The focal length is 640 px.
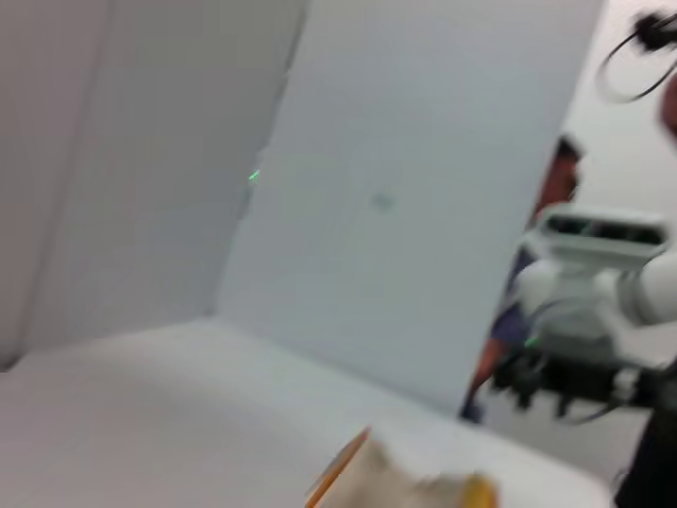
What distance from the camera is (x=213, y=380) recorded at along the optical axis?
0.788 m

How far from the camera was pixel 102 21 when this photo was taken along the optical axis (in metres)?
0.624

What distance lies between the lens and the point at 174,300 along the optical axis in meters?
0.912

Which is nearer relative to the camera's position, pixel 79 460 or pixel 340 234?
pixel 79 460

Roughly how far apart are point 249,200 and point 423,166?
274 millimetres

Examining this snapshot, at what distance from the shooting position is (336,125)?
987 mm

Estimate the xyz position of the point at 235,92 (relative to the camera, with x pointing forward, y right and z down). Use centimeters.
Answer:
(90.3, -13.4, -23.0)

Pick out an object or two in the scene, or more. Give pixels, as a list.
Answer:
- bag [407, 482]

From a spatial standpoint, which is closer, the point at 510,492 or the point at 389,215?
the point at 510,492

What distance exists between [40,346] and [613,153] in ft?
5.578

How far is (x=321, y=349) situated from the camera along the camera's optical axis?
0.973m

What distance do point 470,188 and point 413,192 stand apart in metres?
0.083

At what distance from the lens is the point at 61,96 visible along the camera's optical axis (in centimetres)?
60.2

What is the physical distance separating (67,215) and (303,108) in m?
0.453

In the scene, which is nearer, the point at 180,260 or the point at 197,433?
the point at 197,433

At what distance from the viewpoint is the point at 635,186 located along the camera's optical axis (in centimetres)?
187.2

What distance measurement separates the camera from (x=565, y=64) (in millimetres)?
923

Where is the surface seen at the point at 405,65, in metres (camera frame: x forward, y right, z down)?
(0.968, 0.111, -0.287)
